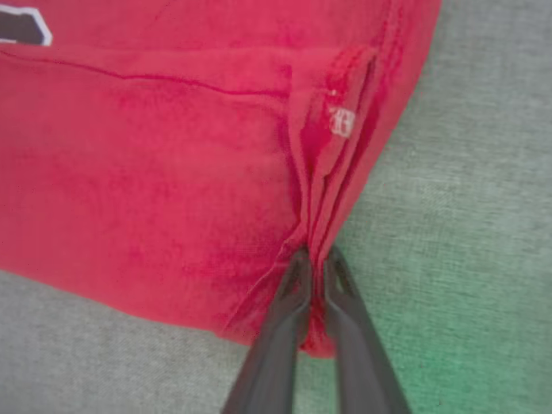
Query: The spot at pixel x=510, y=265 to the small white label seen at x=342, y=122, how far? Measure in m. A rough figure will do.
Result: Around 0.07 metres.
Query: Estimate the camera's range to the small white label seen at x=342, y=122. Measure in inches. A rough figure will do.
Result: Around 3 inches.
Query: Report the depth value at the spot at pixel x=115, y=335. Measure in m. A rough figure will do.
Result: Around 0.12 metres.
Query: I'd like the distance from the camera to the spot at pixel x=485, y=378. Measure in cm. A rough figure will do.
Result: Around 8 centimetres.
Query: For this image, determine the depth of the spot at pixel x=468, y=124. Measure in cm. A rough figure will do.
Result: Around 8 centimetres.
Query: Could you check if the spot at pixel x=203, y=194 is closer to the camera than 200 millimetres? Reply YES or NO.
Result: YES.
